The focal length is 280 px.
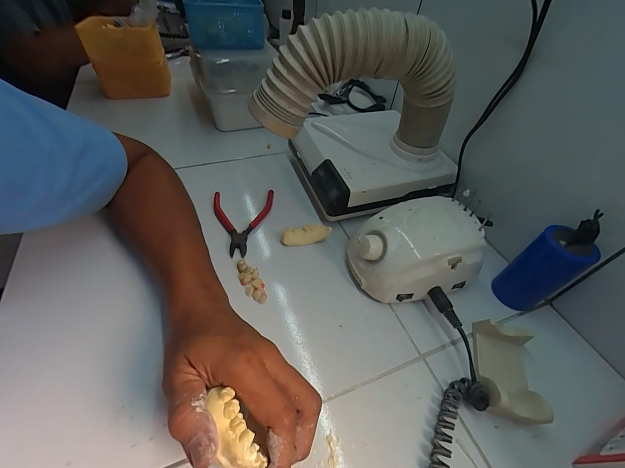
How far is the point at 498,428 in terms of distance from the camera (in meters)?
0.26

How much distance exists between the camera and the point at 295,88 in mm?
267

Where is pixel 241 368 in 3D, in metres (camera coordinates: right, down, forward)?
(-0.051, 0.096, 0.201)

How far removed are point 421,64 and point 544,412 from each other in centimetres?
34.3

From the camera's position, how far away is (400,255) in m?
0.30

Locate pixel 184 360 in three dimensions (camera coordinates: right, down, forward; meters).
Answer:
(-0.094, 0.093, 0.207)

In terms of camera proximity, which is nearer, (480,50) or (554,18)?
(554,18)

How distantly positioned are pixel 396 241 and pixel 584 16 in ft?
0.91

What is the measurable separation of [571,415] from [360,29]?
1.407ft

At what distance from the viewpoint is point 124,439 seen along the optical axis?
0.23m

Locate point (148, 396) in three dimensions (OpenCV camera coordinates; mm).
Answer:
(-148, 147, 254)

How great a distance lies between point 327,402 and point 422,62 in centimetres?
34.9

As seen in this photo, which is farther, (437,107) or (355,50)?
(437,107)

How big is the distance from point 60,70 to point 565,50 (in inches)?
35.33

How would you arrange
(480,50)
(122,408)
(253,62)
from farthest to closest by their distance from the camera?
1. (253,62)
2. (480,50)
3. (122,408)

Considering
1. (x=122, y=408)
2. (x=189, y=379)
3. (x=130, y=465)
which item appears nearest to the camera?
(x=189, y=379)

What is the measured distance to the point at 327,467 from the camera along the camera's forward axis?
23.1 cm

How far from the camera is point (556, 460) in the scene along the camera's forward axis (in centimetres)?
24.5

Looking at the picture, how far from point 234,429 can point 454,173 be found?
0.40 meters

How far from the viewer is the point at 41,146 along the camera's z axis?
0.786ft

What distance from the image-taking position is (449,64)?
0.30m

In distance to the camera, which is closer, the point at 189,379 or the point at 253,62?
the point at 189,379

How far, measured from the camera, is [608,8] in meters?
0.26
